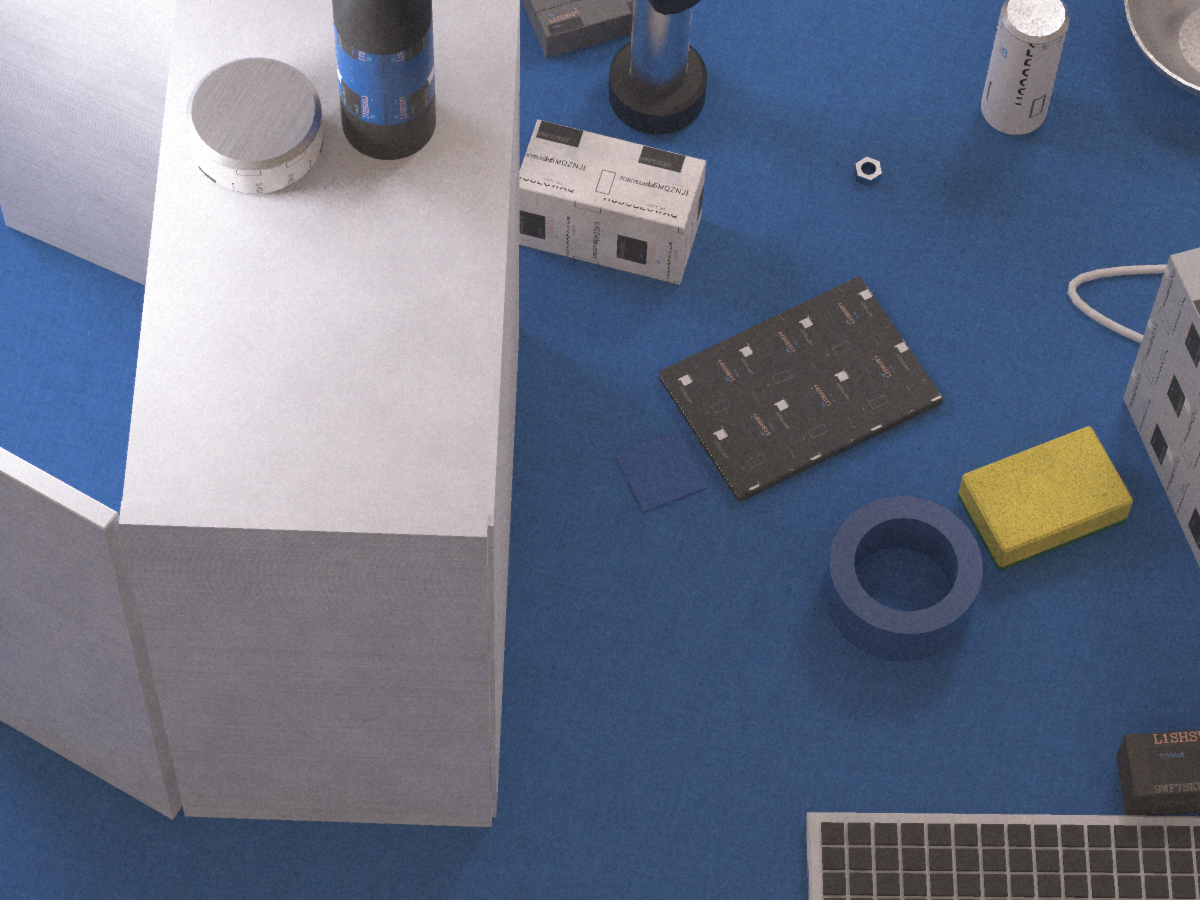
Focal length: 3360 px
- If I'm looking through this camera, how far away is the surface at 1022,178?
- 267 centimeters.
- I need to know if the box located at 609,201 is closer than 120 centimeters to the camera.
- Nope.
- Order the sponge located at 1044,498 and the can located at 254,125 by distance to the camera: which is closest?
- The can.
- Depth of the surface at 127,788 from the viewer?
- 239 centimeters.
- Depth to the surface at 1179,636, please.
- 248 centimeters.
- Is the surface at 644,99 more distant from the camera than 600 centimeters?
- Nope.
